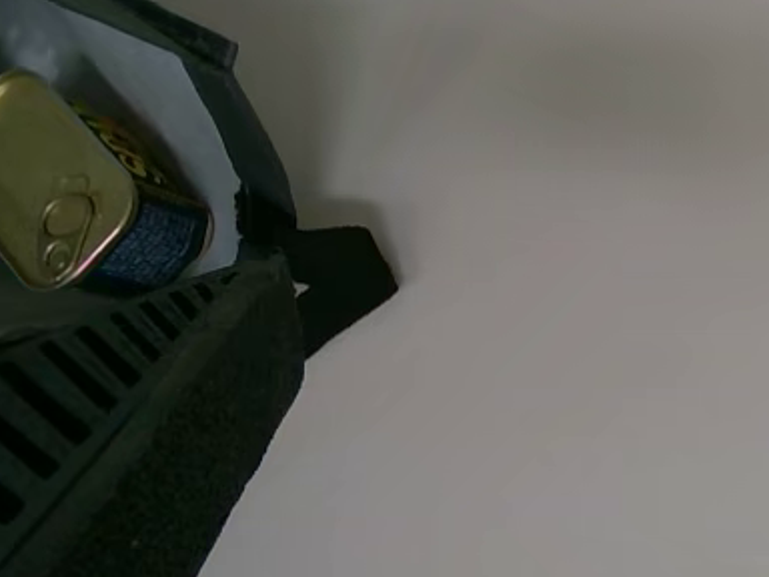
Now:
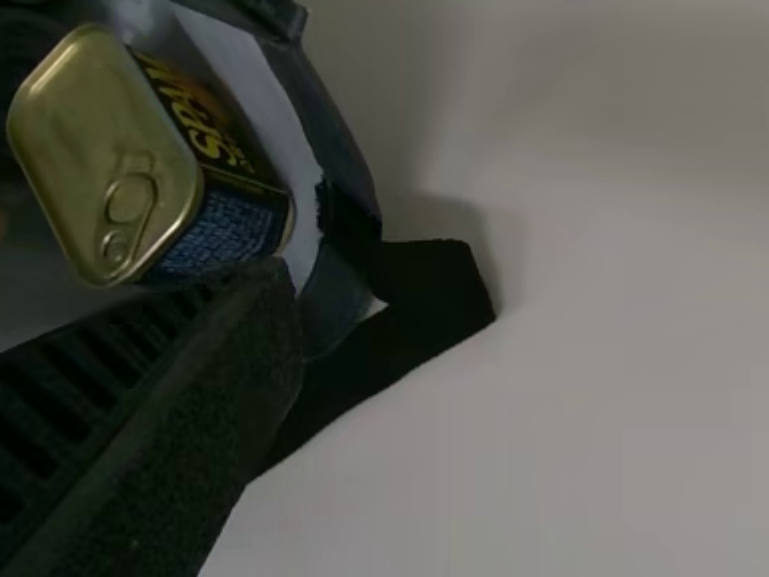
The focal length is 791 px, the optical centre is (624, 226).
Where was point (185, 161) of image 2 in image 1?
[121, 178]
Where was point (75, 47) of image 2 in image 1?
[0, 90]
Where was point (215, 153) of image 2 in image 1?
[142, 172]
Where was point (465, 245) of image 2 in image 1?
[366, 230]
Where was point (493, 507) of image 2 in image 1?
[406, 439]
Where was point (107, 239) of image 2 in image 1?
[49, 249]
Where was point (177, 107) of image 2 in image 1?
[104, 136]
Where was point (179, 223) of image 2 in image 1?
[118, 231]
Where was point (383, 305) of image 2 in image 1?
[304, 287]
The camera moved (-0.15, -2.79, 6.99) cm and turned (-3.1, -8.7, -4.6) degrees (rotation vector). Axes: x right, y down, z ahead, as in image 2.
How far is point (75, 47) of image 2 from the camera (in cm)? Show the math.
Same point in image 1: (0, 90)
Lens distortion: too large to triangulate
Depth by eye ≈ 28.0 cm
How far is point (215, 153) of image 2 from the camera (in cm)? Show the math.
Same point in image 1: (142, 172)
Lens distortion: small
With the camera's turn undone = (142, 172) rotated by (3.1, 8.7, 4.6) degrees = (298, 103)
Disparity in x = 298 - 215 = 83 px
Pixels from centre = 298 - 624 = -326 px
Depth = (focal length * move right - pixels from centre * move ahead) / disparity = (791 * (-0.15) - (-326) * 6.99) / 83 = (-118.65 - (-2278.74)) / 83 = 2160.09 / 83 = 26.0 cm
